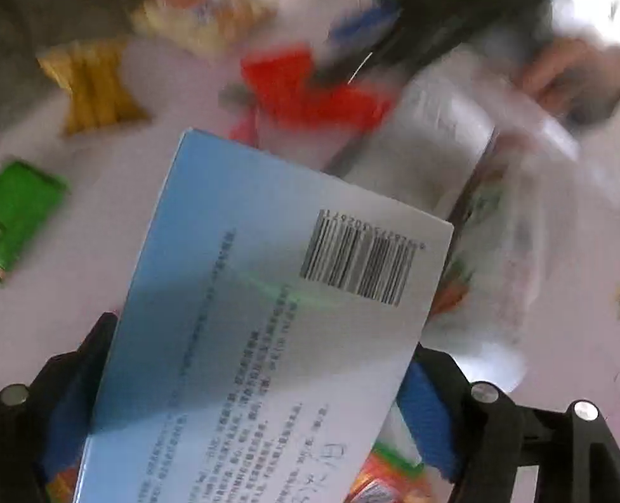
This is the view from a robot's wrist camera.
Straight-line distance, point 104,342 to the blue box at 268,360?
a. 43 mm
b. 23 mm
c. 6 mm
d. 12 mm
a.

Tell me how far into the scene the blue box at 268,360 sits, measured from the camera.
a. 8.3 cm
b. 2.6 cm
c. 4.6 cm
a.

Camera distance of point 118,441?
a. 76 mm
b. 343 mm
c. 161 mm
a.

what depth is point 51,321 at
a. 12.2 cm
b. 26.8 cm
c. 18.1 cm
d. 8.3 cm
c.

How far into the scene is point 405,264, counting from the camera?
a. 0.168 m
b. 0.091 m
b.

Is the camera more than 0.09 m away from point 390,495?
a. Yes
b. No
a.

